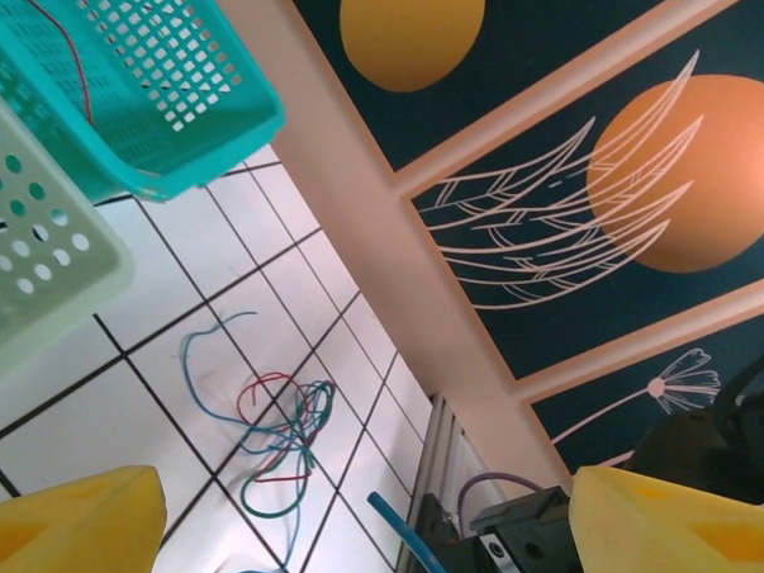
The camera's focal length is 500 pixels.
If a printed copy of the photo were rotated by 180 degrees twice, where would the teal basket at pixel <183, 102> be, right or left? Answer: left
Which side edge of the image is the pale green plastic basket at pixel <39, 260> close to, right or left? Answer: left
